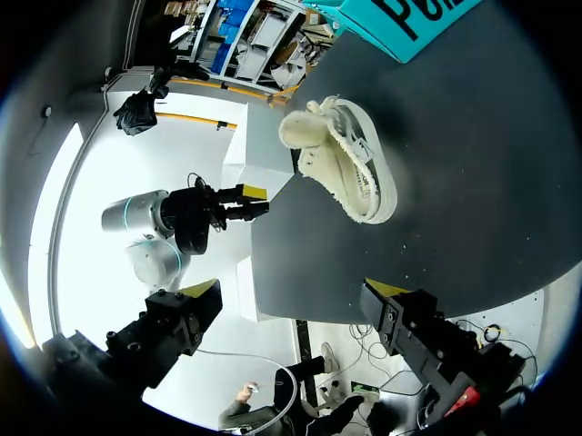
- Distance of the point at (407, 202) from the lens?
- About 0.23 metres
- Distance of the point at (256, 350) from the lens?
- About 1.32 metres
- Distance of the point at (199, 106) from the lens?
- About 1.67 metres
